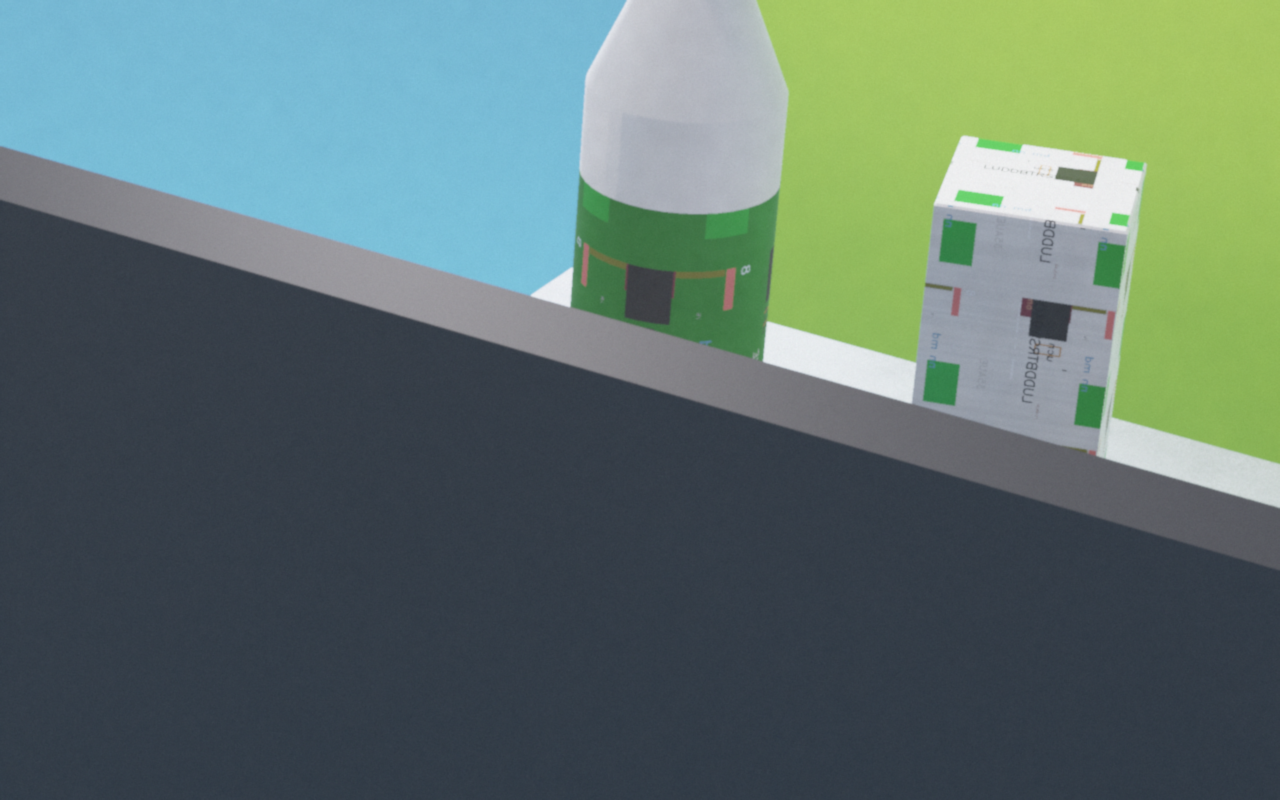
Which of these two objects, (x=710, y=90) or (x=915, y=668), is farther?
(x=710, y=90)

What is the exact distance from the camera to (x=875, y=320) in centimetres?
179.6

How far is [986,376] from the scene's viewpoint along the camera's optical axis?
127.6cm

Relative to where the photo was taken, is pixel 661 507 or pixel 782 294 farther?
pixel 782 294

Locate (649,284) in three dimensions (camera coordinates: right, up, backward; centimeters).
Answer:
(0.4, 4.3, -138.6)

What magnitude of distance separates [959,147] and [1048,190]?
0.146 ft

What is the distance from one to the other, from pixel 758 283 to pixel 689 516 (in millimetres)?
805

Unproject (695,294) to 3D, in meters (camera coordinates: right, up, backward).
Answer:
(0.021, 0.039, -1.387)

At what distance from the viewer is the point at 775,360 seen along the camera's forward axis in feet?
5.32

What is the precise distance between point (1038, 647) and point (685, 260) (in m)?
0.81

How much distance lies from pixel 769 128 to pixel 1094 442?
185 mm

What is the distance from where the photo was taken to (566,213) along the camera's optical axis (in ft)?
10.92

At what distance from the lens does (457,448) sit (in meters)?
0.62

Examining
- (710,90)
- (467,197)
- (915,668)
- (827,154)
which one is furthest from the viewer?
(467,197)

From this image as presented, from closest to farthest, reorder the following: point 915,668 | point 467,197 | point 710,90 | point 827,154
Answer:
point 915,668 < point 710,90 < point 827,154 < point 467,197

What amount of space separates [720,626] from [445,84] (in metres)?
3.02

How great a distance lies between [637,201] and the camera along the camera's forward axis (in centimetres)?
137.4

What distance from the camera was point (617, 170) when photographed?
1374mm

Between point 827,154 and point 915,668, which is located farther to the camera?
point 827,154

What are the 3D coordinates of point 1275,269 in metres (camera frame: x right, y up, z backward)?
(0.288, 0.059, -1.687)

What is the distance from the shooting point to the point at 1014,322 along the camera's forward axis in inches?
49.83

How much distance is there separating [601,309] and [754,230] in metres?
0.07

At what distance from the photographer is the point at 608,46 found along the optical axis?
4.519 ft
